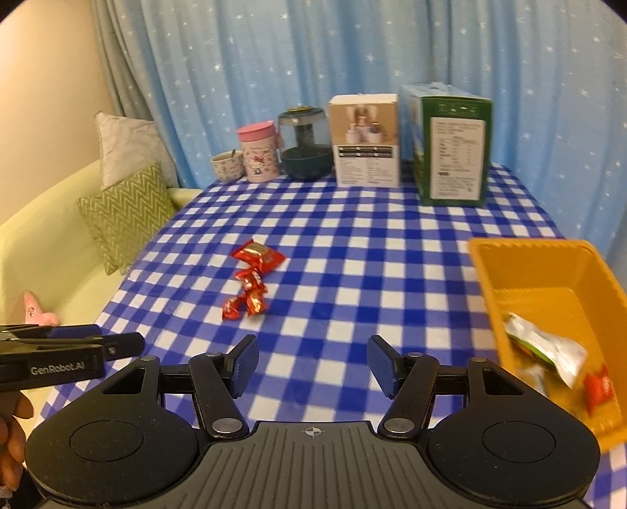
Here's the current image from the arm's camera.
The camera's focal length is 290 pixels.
Question: What's the camera's distance to the point at (200, 387)? Measure in centimeters. Leave out the unit.
Answer: 7.1

Question: Give me the depth of the point at (482, 350). Measure in centimeters. Leave out the unit.
Answer: 27.2

Question: Now determine: the point at (292, 404) or the point at (140, 300), which is farther from the camera?
Answer: point at (140, 300)

